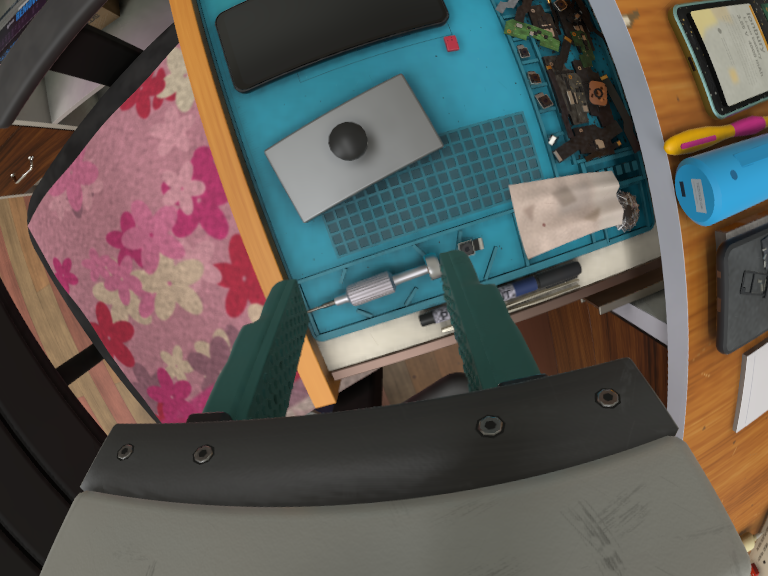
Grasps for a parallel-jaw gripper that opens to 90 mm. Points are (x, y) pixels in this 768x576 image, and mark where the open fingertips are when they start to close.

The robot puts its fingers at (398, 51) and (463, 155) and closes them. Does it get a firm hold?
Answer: No

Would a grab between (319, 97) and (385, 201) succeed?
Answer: Yes

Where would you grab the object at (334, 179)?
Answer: [[324, 98], [382, 198]]

